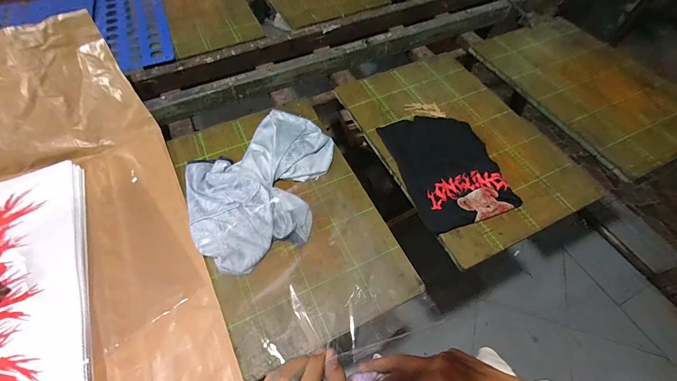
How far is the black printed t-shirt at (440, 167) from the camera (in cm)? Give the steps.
Endpoints: (420, 115), (475, 222)
True size ≈ 28.7 cm
Size in the image = √((475 - 420)² + (222 - 115)²) = 120 px
Focal length ≈ 310 px
Distance from the camera = focal length × true size / size in the image = 310 × 28.7 / 120 = 74.1 cm
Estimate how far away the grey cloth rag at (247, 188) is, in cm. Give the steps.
Endpoints: (311, 121), (221, 272)
True size ≈ 39.4 cm
Size in the image = √((311 - 221)² + (272 - 121)²) = 176 px
Distance from the camera = focal length × true size / size in the image = 310 × 39.4 / 176 = 69.4 cm
